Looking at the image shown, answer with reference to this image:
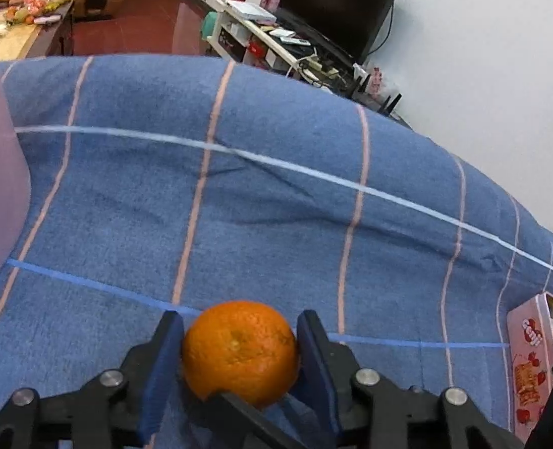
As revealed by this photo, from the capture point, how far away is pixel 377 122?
0.616ft

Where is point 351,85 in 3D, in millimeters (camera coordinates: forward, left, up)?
(1177, -327, 581)

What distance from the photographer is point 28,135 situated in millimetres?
143

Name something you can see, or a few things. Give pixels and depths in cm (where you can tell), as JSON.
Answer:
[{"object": "pink snack box", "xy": [534, 355]}, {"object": "TV", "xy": [334, 15], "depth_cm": 125.4}, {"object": "orange", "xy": [239, 353], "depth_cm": 10.1}, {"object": "blue checked cloth", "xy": [249, 209], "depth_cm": 16.6}]

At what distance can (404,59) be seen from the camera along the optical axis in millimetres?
1186

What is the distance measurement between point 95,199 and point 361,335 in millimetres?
167

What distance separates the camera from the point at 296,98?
0.566 feet

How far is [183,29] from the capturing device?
7.493 feet

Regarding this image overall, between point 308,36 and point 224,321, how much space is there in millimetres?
1676

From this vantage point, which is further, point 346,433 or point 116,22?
point 116,22

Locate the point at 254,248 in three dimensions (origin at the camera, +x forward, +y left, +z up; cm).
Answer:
(16.3, 1.2, -1.3)

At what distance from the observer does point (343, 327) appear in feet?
0.53

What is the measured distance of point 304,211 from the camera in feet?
0.56

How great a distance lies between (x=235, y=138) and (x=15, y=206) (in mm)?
128

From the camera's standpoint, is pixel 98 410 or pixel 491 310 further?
pixel 491 310

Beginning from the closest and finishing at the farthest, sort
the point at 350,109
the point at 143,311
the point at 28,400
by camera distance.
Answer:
1. the point at 28,400
2. the point at 143,311
3. the point at 350,109

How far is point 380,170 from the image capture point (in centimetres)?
17.8

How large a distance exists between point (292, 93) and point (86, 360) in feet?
0.58
